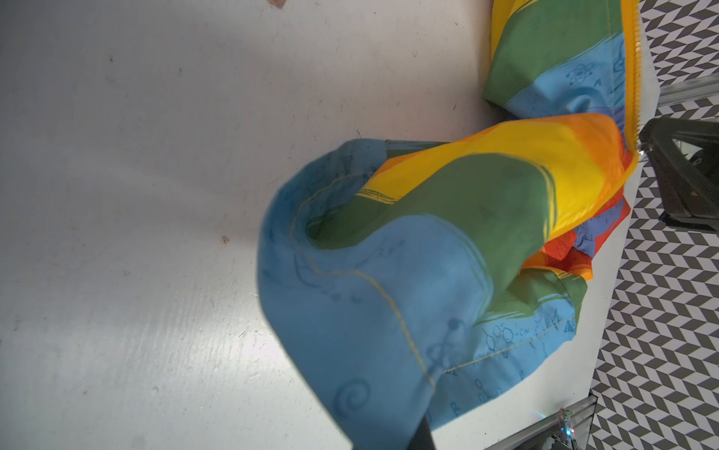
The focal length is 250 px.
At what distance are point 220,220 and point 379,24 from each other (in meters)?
0.164

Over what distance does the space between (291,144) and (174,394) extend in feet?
0.469

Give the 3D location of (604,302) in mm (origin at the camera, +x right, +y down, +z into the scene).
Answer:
(482, 116, 558)

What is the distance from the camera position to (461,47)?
0.743 feet

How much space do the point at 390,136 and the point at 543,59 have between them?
0.142 metres

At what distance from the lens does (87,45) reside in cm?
10.3

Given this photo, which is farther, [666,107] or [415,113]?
[666,107]

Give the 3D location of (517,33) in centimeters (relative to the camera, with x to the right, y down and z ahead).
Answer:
(10.8, -16.4, 20.8)

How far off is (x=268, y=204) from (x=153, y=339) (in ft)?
0.276

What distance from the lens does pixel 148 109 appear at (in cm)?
11.5

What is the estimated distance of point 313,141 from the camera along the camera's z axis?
0.162m

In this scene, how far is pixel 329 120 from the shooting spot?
6.54 inches

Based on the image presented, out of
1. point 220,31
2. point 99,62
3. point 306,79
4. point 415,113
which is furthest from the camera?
point 415,113

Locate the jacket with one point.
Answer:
(428, 273)

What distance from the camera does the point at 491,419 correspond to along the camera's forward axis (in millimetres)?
342

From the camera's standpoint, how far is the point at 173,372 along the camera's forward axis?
131 millimetres

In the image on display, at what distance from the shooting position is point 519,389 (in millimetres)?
379

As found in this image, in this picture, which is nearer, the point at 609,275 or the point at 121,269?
the point at 121,269
